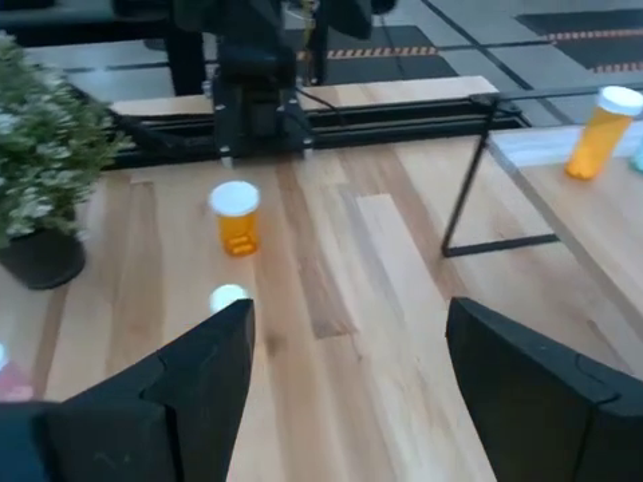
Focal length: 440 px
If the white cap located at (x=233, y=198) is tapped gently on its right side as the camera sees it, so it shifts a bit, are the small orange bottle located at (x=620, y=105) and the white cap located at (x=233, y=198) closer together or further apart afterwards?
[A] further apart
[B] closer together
A
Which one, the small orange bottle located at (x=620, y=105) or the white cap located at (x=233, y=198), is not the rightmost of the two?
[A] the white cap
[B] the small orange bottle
A
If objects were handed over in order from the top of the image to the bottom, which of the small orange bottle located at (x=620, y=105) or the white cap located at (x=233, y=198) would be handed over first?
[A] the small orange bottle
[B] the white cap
A
